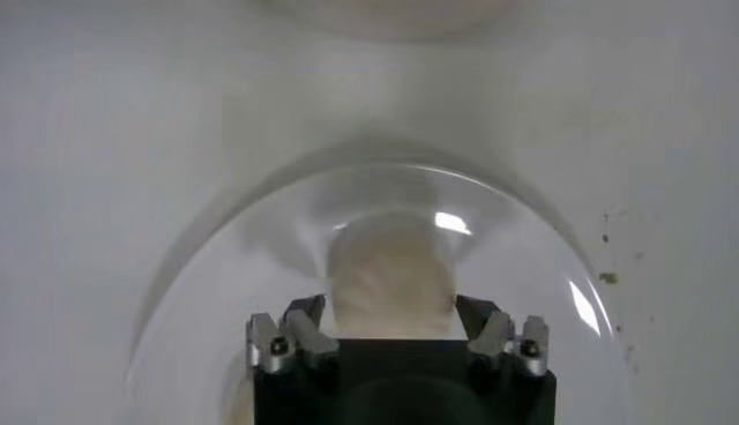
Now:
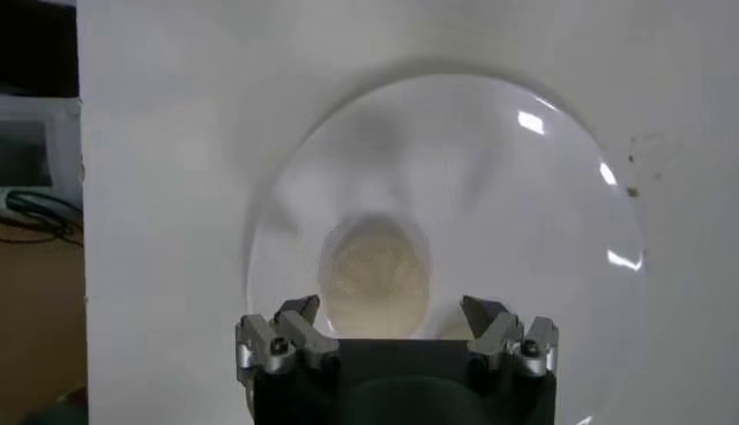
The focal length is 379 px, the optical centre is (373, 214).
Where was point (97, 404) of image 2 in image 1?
out of view
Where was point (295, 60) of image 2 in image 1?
[184, 160]
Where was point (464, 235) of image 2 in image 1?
hidden
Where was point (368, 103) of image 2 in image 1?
[272, 205]
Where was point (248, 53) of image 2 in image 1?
[129, 156]
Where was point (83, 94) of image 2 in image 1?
out of view
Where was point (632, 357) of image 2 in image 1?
out of view
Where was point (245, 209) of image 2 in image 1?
[125, 340]
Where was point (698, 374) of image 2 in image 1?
out of view
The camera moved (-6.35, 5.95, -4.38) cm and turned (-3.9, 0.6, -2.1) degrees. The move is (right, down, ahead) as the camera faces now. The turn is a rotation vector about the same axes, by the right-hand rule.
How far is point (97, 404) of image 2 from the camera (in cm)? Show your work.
In image 1: out of view, so can't triangulate
Depth: about 26.6 cm
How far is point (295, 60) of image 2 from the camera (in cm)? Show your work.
In image 1: (184, 160)
Lens distortion: small
Without the rotation = (184, 160) rotated by (3.9, -0.6, 2.1) degrees = (179, 126)
Disparity in x = 179 - 295 = -116 px
Pixels from centre = 179 - 373 = -194 px
Depth = (focal length * move right - pixels from centre * move ahead) / disparity = (379 * (-6.35) - (-194) * (-4.38)) / (-116) = (-2406.65 - 849.72) / (-116) = -3256.37 / (-116) = 28.1 cm
